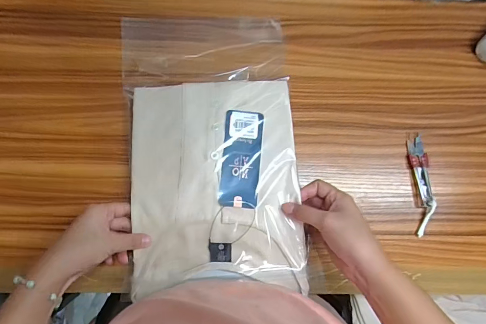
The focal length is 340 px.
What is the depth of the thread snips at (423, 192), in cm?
46.6
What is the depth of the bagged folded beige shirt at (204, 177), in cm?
44.5
